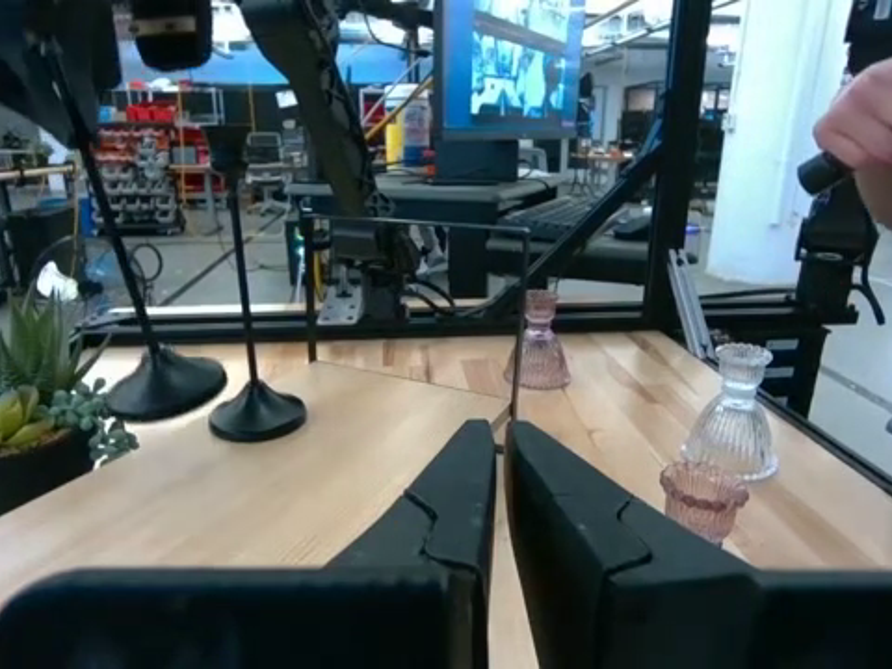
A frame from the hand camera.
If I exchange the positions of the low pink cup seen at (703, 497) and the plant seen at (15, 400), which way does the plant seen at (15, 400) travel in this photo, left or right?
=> right
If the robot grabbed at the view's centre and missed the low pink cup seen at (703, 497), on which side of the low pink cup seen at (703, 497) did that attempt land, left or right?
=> left
